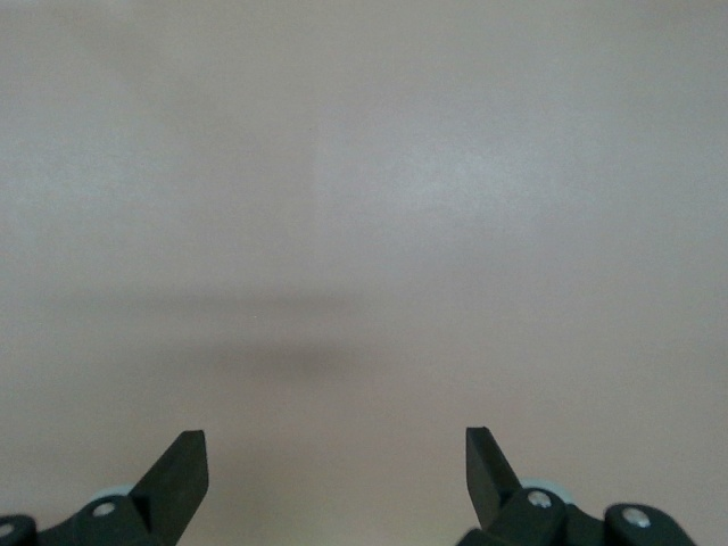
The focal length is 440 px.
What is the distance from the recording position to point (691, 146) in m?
0.587

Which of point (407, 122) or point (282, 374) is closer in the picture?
point (407, 122)

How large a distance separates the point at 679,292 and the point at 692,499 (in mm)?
310

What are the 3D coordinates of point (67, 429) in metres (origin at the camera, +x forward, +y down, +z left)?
(0.672, 0.239, 0.462)

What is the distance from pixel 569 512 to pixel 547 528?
1.0 centimetres

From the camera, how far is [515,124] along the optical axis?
1.949ft

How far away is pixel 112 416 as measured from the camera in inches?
26.26

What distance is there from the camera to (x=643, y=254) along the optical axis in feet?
1.985

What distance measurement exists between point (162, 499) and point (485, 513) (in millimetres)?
93

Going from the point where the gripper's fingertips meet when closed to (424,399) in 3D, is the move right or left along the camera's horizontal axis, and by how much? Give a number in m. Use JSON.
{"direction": "right", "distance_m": 0.095}

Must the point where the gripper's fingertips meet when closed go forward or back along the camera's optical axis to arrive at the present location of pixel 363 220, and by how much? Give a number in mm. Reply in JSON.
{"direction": "forward", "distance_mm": 454}

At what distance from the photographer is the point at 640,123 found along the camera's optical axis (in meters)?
0.586

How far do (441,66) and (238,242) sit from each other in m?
0.371

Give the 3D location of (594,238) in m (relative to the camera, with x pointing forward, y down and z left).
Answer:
(0.606, -0.051, -0.315)

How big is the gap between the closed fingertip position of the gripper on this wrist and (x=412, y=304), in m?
0.470

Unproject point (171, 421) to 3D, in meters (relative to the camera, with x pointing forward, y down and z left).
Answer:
(0.663, 0.223, 0.297)

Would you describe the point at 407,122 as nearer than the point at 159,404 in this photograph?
Yes

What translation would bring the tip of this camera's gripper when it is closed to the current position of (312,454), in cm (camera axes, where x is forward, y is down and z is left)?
(49.6, 21.0, 7.1)

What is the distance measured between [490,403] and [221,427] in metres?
0.403

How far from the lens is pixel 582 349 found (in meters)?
0.624

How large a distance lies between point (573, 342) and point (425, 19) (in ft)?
1.607

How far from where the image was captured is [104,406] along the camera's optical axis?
66.6 cm

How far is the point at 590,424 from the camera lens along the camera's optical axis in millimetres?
635

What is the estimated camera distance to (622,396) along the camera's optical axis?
628mm
